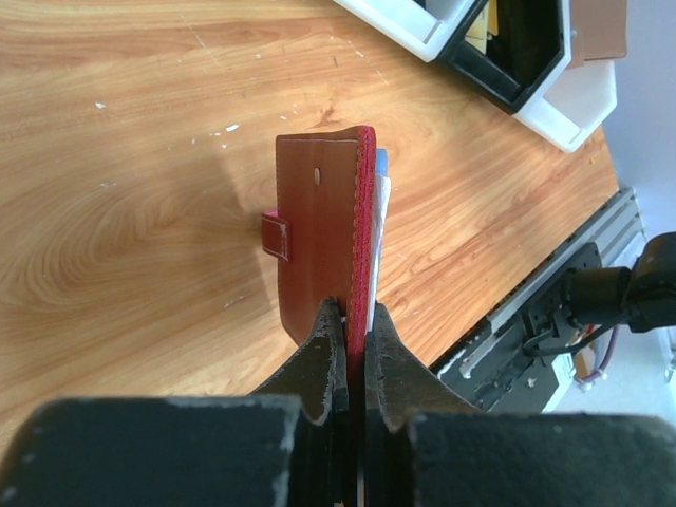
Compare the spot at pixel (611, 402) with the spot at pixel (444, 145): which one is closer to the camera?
the spot at pixel (444, 145)
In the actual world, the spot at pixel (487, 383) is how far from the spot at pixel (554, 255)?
20.6 cm
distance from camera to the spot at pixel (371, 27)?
35.8 cm
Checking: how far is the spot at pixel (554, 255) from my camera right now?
52.5 cm
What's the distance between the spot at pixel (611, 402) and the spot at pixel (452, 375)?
32.5 cm
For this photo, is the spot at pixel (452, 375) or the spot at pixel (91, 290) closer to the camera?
the spot at pixel (91, 290)
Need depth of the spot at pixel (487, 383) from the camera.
40.4 cm
